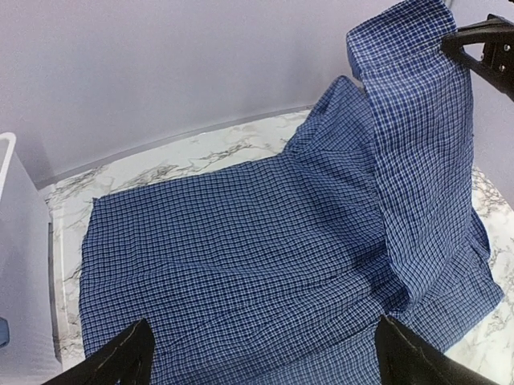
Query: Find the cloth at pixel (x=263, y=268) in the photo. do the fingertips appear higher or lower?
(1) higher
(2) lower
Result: (2) lower
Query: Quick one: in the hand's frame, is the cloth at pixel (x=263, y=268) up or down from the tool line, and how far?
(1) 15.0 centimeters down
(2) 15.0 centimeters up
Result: (1) 15.0 centimeters down
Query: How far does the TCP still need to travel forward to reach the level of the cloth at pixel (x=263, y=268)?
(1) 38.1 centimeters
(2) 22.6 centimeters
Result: (2) 22.6 centimeters
